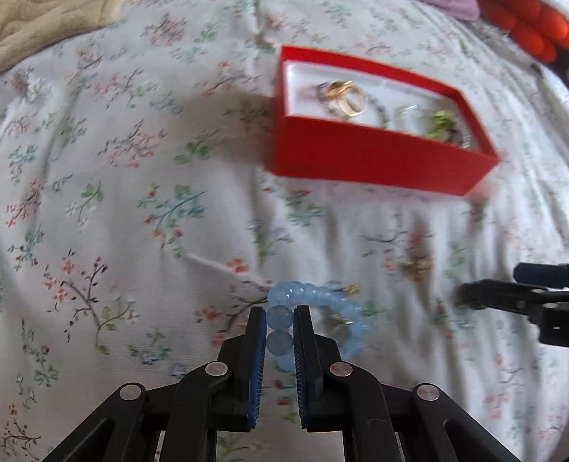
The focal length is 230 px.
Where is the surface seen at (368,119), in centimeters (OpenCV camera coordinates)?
(6.3, -8.4, 19.1)

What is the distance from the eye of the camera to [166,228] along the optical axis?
0.163m

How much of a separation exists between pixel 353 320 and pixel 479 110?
342 mm

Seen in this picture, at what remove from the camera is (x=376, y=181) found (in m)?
0.203

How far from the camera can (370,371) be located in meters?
0.147

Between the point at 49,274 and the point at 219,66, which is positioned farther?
the point at 219,66

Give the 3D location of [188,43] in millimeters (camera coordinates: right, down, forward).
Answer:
(-114, -225, 262)

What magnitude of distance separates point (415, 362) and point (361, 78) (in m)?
0.223

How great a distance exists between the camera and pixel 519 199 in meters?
0.226

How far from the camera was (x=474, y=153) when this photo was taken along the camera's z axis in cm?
16.7

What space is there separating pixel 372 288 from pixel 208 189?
125mm

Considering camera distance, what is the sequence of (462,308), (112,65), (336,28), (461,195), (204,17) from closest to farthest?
(462,308) < (461,195) < (112,65) < (204,17) < (336,28)

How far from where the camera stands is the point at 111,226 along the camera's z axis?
160 millimetres

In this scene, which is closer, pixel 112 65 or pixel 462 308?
pixel 462 308

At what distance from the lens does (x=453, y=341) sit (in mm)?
160

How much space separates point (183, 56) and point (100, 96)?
0.097m

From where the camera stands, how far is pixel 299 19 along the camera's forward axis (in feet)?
0.921

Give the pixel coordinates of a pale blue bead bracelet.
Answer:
(321,309)
